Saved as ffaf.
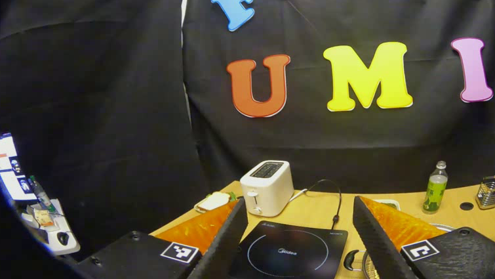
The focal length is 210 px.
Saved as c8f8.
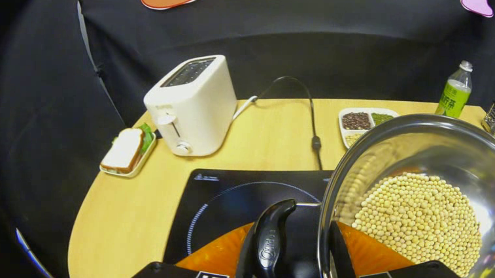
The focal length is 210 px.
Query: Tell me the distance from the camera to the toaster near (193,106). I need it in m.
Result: ~0.346 meters.
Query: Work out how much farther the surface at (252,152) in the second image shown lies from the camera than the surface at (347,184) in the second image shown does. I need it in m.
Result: ~0.268 meters.
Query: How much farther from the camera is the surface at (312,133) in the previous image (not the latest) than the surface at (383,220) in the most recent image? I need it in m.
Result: 0.686 meters.
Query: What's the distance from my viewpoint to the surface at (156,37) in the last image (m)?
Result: ~0.542 meters.
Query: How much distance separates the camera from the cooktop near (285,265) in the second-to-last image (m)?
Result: ~0.397 meters.
